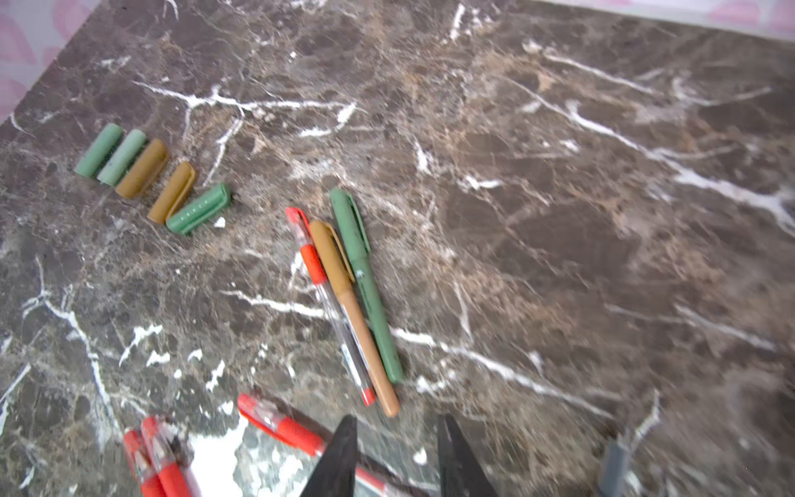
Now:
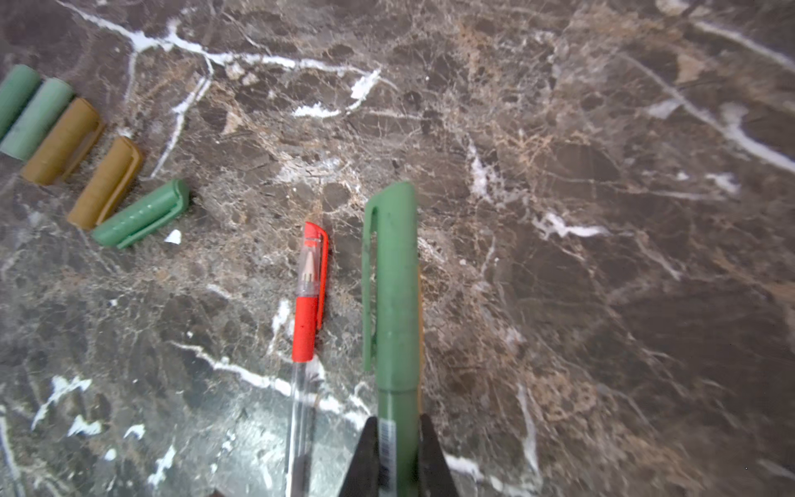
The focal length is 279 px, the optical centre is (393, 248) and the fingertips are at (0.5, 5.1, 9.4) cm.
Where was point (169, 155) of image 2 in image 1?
[215, 171]
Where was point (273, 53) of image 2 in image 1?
[284, 99]
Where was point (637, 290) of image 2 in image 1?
[524, 215]
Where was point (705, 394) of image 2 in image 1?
[569, 271]
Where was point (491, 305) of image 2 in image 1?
[434, 236]
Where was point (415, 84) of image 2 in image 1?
[378, 108]
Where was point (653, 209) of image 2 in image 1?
[530, 166]
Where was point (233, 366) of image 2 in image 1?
[265, 300]
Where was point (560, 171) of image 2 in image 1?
[472, 150]
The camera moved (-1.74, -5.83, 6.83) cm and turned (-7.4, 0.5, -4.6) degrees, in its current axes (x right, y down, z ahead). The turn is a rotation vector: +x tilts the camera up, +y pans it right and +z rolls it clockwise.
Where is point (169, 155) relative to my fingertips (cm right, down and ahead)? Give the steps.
Match in image 1: (215, 171)
Lens distortion: small
With the camera's turn undone = (215, 171) rotated by (7.4, -0.5, 4.6) degrees = (211, 115)
Shift in x = 211 − 169 = 42 px
Pixels from centre = 211 − 393 = -182 px
Depth = (focal length × move right − pixels from centre × move ahead) ÷ shift = (279 × (-1.74) − (-182) × 6.83) ÷ 42 = (-485.46 − (-1243.06)) ÷ 42 = 757.6 ÷ 42 = 18.0 cm
Right of the camera ≈ -14.5 cm
Down from the camera ≈ -5.6 cm
Offset = (right, down, depth) − fingertips = (-14.5, -5.6, 18.0) − (0.5, 5.1, 9.4) = (-15.0, -10.7, 8.6) cm
Between the fingers? no
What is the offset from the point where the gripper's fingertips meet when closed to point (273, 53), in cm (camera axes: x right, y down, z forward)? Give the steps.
Match in image 1: (284, 99)
Lens distortion: small
With the camera's turn undone = (284, 99) rotated by (7.4, -0.5, 4.6) degrees = (287, 39)
Shift in x = 287 − 273 = 14 px
Pixels from centre = 287 − 393 = -106 px
Depth = (focal length × move right − pixels from centre × move ahead) ÷ shift = (279 × (-1.74) − (-106) × 6.83) ÷ 14 = (-485.46 − (-723.98)) ÷ 14 = 238.52 ÷ 14 = 17.0 cm
Right of the camera ≈ -7.4 cm
Down from the camera ≈ -11.1 cm
Offset = (right, down, depth) − fingertips = (-7.4, -11.1, 17.0) − (0.5, 5.1, 9.4) = (-7.9, -16.2, 7.6) cm
Between the fingers? no
